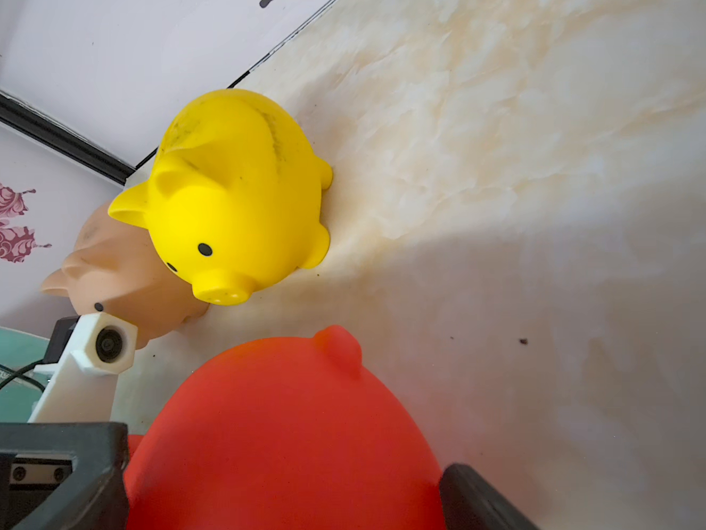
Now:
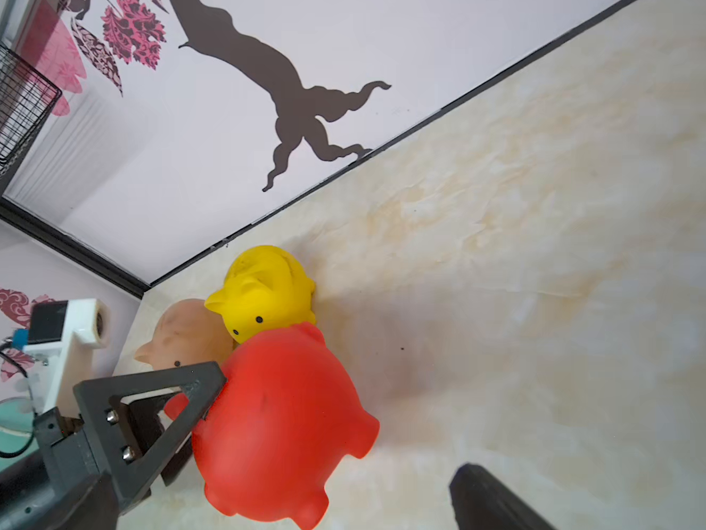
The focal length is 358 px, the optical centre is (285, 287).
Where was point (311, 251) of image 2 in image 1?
[330, 107]
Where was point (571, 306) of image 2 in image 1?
out of view
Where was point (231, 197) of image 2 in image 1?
[212, 21]
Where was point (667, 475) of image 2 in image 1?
out of view
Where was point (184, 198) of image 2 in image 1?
[142, 27]
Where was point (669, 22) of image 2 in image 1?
out of view
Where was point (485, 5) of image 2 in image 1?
out of view
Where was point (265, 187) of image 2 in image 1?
out of view
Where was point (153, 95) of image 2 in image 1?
out of view
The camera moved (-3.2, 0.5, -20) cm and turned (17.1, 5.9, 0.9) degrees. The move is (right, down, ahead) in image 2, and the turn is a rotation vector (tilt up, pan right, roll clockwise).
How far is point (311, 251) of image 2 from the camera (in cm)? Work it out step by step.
Match in image 1: (330, 107)
Lens distortion: small, but non-square pixels can throw off triangulation
Estimated depth ~ 50.9 cm
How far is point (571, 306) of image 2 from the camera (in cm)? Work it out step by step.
Match in image 1: out of view, so can't triangulate
Estimated depth ~ 25.9 cm
